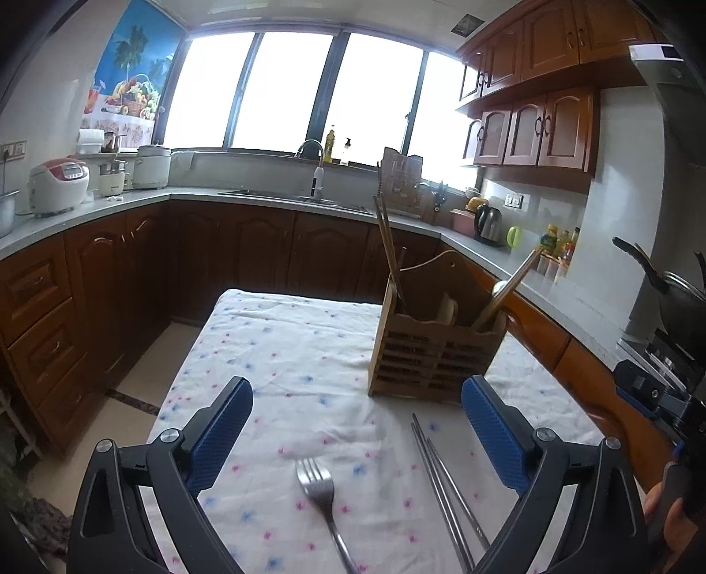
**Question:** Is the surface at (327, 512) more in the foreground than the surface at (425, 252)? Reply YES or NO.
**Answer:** YES

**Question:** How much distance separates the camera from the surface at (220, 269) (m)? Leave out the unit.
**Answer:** 1.25

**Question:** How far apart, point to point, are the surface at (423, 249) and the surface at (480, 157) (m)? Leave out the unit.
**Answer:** 0.85

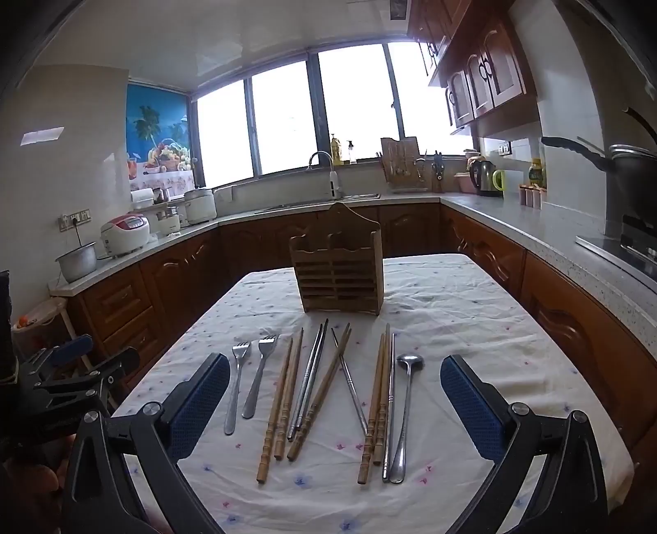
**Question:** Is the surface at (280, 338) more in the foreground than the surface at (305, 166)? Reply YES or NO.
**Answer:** YES

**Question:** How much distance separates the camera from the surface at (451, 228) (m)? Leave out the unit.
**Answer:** 1.00

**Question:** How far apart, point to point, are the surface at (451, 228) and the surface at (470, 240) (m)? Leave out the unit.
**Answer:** 0.26

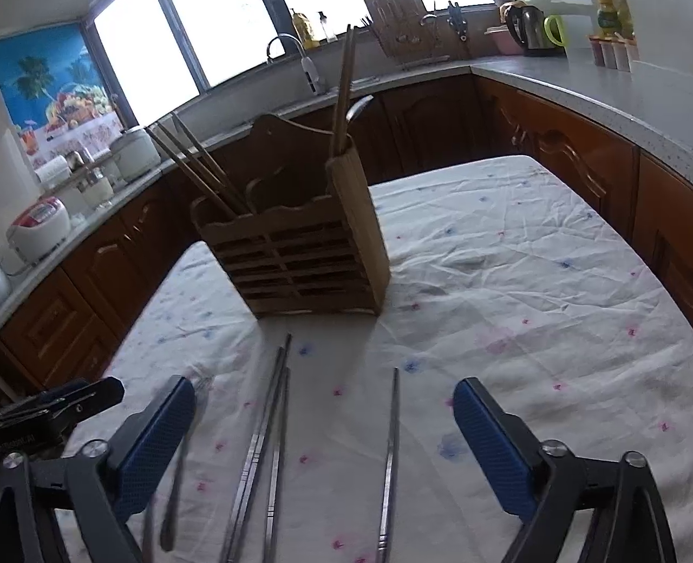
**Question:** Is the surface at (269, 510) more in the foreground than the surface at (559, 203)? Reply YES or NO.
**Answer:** YES

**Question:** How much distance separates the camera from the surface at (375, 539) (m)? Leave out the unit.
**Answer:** 0.13

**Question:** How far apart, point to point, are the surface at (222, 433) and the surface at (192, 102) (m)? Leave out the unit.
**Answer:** 1.86

